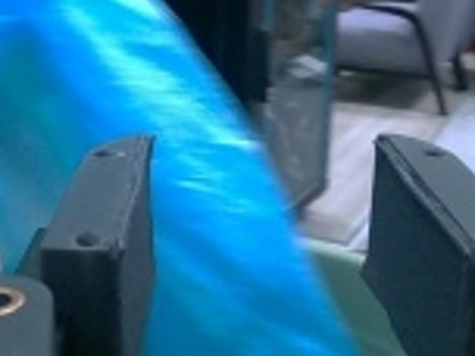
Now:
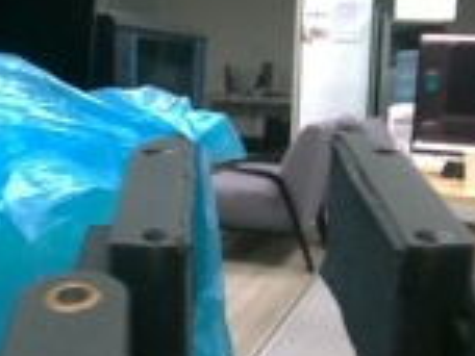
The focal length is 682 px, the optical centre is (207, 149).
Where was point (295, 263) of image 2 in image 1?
[426, 107]
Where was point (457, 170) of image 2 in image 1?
out of view
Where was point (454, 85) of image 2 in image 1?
out of view
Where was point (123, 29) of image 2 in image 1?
out of view
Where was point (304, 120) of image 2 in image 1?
out of view
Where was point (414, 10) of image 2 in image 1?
out of view
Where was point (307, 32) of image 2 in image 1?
out of view
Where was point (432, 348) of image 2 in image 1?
on the gripper
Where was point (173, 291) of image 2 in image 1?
on the gripper
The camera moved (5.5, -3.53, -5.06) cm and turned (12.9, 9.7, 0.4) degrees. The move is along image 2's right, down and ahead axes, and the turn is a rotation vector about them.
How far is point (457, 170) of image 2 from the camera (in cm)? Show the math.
Match in image 1: out of view, so can't triangulate
Depth ≈ 193.6 cm
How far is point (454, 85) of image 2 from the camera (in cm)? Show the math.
Match in image 1: out of view, so can't triangulate
Depth ≈ 202.6 cm
